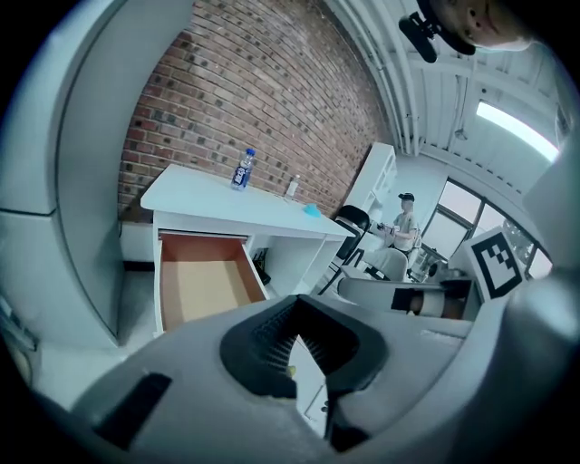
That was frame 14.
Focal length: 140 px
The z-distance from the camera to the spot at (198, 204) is 12 inches.
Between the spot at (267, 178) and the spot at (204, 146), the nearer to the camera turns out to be the spot at (204, 146).
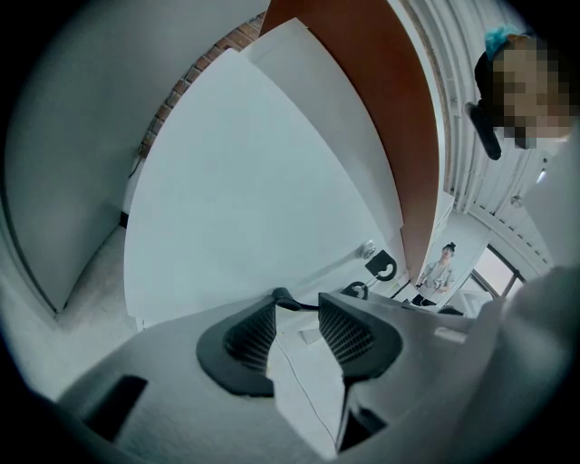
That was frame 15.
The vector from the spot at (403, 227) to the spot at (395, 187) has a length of 5 inches.
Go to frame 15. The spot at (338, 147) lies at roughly 4 inches from the camera.
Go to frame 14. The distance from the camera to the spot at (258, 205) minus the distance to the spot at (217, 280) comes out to 6 inches.
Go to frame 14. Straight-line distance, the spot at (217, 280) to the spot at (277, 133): 37 inches.
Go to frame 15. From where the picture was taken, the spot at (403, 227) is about 9 inches away.
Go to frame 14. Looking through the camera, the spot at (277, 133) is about 33 inches away.
